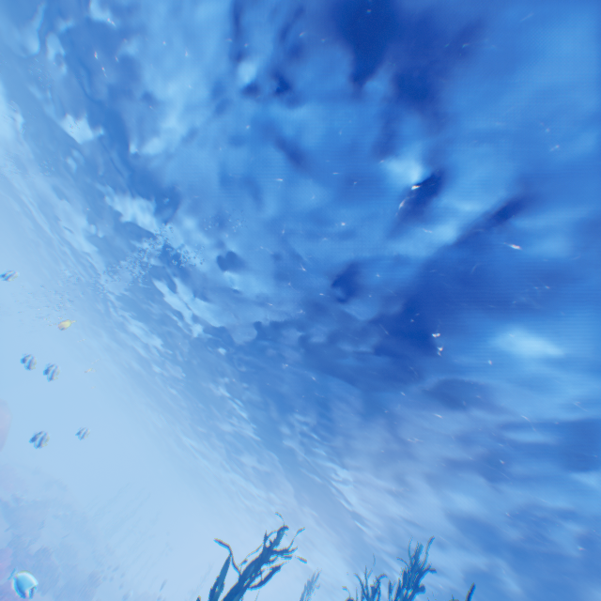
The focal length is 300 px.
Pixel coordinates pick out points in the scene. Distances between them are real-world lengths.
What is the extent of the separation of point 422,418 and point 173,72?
13.3 metres

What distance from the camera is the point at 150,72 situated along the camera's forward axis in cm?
952

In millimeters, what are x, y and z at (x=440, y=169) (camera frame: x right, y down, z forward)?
(2852, -2662, 6105)

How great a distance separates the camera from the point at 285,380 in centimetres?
1408

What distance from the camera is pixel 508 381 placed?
24.6 feet

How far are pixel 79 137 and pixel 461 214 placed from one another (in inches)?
673

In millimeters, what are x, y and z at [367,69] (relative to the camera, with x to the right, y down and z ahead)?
(1341, -4606, 6004)

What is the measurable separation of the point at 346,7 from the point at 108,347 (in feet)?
126

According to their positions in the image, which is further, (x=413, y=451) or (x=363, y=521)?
(x=363, y=521)

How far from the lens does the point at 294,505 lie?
890 inches

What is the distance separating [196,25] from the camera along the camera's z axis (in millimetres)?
7758

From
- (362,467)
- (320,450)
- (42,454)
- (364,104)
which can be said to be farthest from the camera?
(42,454)

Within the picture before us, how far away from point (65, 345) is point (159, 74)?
64.2 metres

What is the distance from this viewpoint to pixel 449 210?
639cm

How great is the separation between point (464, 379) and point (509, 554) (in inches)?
312

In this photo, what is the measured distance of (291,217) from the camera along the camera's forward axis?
9.02 metres

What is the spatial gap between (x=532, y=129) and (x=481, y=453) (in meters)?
8.76

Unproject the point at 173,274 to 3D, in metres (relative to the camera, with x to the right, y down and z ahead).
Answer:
(-6.59, -1.34, 15.56)

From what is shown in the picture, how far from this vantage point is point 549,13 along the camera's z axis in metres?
4.34

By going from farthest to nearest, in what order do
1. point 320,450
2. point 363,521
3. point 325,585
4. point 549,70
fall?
1. point 325,585
2. point 363,521
3. point 320,450
4. point 549,70

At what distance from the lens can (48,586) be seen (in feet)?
59.2

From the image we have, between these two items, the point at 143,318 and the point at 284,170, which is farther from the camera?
the point at 143,318
